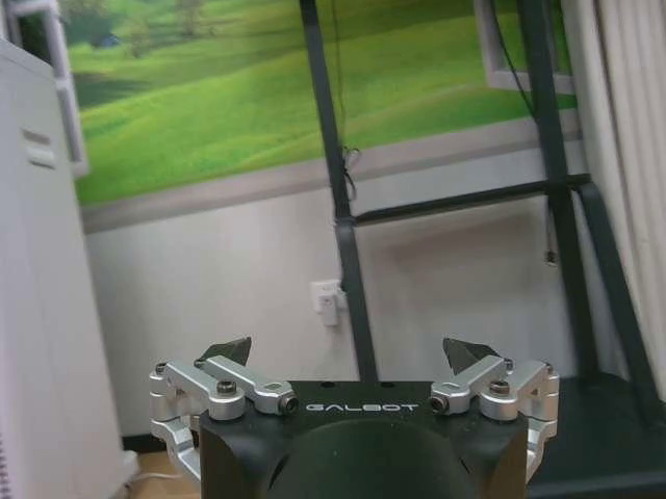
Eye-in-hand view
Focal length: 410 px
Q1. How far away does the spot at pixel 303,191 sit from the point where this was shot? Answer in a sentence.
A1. It's 113.7 cm away.

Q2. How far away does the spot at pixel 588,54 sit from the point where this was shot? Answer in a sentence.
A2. It's 91.4 cm away.

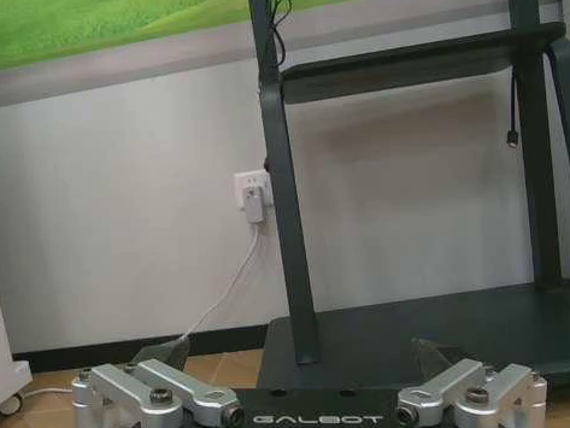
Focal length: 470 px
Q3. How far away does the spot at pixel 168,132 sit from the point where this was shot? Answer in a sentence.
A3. It's 113.3 cm away.

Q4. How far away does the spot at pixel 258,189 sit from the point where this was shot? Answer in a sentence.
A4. It's 110.2 cm away.

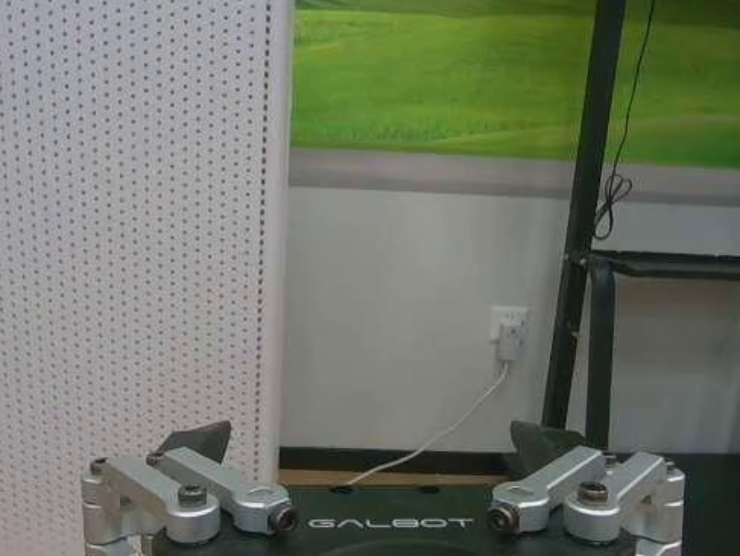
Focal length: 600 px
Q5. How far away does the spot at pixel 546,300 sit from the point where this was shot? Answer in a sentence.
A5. It's 141.9 cm away.

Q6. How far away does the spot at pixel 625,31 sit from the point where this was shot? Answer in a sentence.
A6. It's 131.4 cm away.

